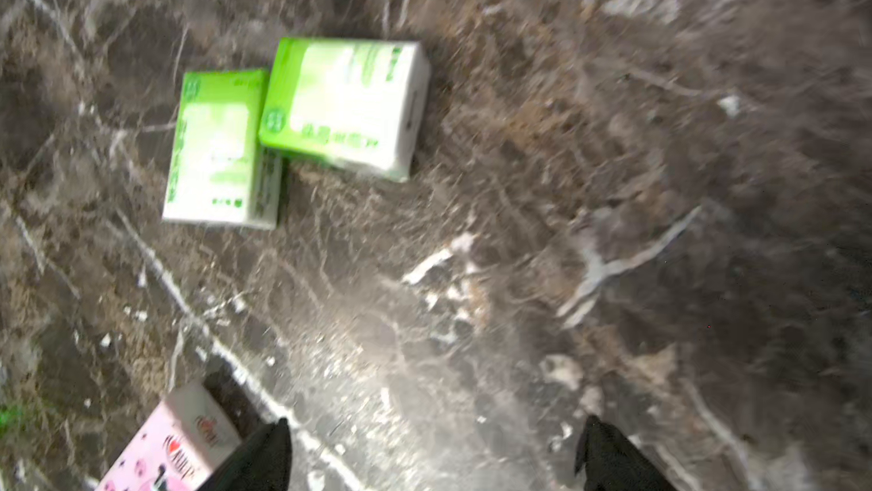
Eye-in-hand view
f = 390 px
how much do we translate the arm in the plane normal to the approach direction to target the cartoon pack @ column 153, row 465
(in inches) To face the cartoon pack @ column 153, row 465 head-on, the hand should translate 5.2 in to the left and 3.6 in down.
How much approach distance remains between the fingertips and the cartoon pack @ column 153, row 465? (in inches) In the gripper's forward direction, the gap from the tips to the cartoon pack @ column 153, row 465 measures 2.0 in.
